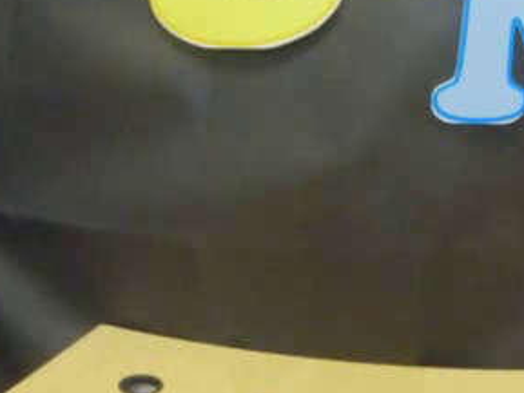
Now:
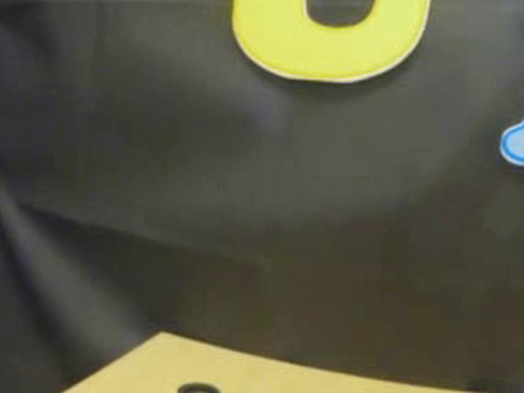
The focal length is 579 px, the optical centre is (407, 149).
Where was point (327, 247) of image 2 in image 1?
[260, 222]
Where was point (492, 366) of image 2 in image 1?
[440, 338]
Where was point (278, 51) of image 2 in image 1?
[197, 21]
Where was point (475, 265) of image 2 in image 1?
[415, 232]
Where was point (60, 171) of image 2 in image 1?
out of view
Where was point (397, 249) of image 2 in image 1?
[333, 220]
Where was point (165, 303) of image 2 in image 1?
[101, 293]
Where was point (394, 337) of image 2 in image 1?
[338, 313]
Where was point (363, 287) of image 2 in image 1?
[301, 262]
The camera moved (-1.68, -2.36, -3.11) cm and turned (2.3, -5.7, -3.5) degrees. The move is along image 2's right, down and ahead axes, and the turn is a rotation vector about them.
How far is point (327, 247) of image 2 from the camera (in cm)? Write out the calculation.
Same point in image 1: (260, 222)
Lens distortion: too large to triangulate
Depth ≈ 78.1 cm
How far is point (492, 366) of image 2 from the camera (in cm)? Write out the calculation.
Same point in image 1: (440, 338)
Lens distortion: too large to triangulate
Depth ≈ 76.7 cm
